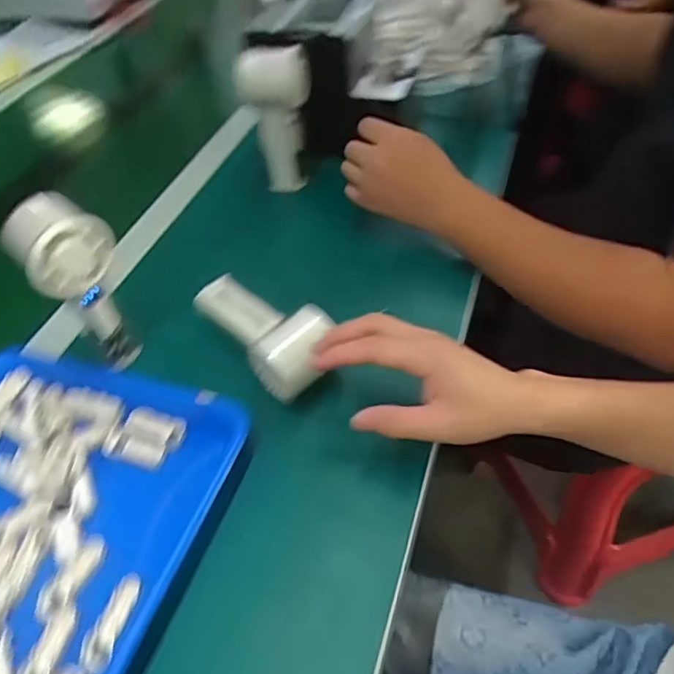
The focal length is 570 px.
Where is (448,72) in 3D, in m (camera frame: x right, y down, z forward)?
(0.167, -0.396, 0.858)

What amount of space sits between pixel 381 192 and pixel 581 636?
425 millimetres

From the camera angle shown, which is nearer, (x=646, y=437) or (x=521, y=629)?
(x=646, y=437)

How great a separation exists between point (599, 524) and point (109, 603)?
0.83m

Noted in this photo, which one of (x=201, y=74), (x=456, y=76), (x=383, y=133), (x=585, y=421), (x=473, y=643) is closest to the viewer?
(x=585, y=421)

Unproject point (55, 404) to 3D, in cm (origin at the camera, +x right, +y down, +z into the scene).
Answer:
(-23.1, 5.5, 46.7)

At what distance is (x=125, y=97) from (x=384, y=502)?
1.38 m

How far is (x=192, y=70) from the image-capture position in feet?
4.46

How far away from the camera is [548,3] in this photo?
2.373 feet

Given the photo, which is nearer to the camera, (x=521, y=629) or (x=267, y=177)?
(x=521, y=629)

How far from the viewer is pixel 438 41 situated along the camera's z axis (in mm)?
863

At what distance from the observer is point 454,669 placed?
46.5cm

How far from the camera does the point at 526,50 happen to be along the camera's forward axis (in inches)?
32.77

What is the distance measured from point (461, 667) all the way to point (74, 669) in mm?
297

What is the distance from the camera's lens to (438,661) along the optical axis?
472 mm

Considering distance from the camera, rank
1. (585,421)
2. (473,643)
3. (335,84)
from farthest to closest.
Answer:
(335,84), (473,643), (585,421)

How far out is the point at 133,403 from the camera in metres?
0.46

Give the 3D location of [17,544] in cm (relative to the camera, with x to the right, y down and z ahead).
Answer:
(-22.0, 14.3, 39.0)

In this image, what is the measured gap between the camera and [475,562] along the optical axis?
1.01 meters

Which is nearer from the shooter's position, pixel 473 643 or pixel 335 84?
pixel 473 643

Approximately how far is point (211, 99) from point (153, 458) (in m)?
1.28

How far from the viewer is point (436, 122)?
751mm

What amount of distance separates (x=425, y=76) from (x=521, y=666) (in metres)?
0.76
